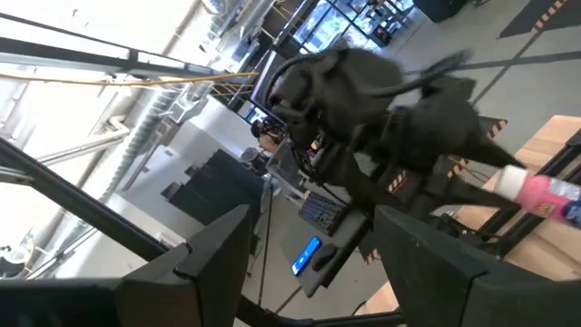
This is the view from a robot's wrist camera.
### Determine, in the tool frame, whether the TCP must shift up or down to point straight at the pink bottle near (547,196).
down

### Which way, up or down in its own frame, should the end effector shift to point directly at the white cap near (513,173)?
down

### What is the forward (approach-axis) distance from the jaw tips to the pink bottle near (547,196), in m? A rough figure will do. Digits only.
0.15

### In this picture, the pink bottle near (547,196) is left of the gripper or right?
right

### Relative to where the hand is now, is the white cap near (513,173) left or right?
right

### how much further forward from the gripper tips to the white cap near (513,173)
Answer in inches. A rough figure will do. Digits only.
7

